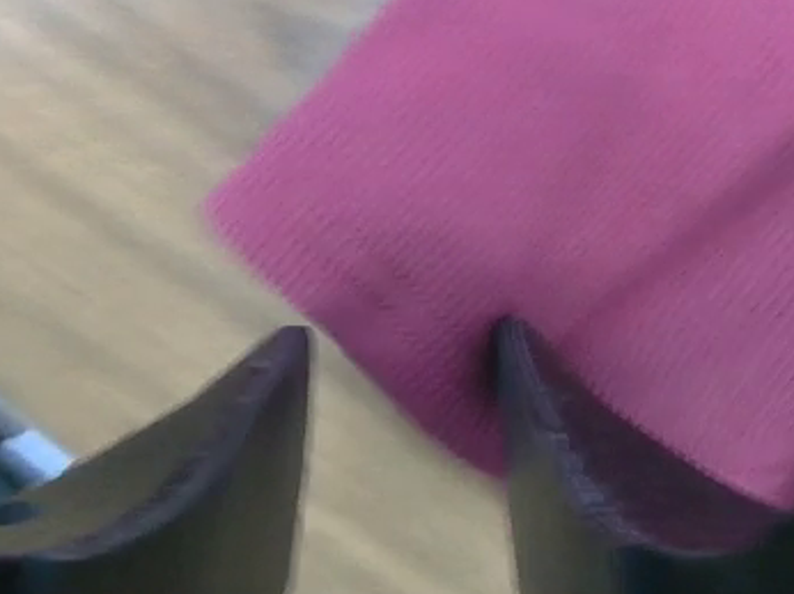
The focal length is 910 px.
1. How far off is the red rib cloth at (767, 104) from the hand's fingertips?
approximately 0.068 m
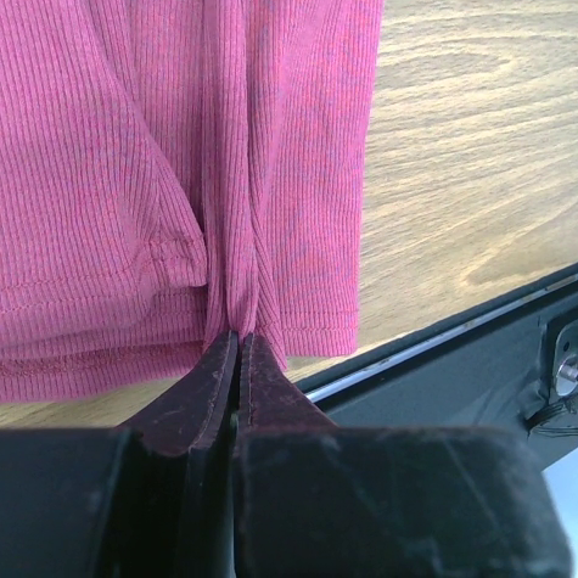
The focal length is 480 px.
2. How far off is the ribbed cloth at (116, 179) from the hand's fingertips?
approximately 0.062 m
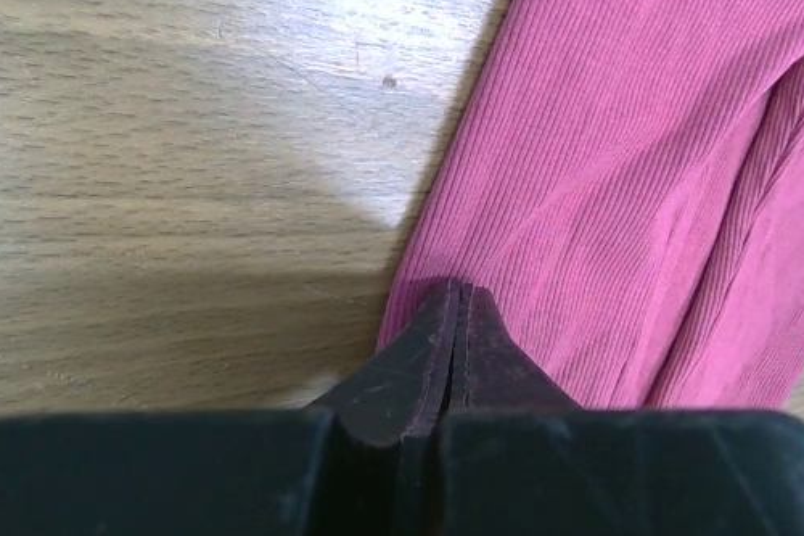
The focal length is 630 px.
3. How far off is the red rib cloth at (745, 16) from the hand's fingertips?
approximately 0.108 m
